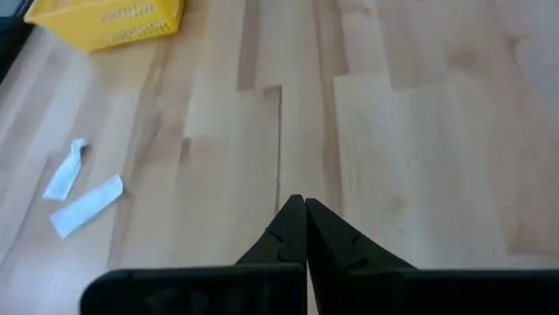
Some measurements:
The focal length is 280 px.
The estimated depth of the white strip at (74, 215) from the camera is 9 inches.
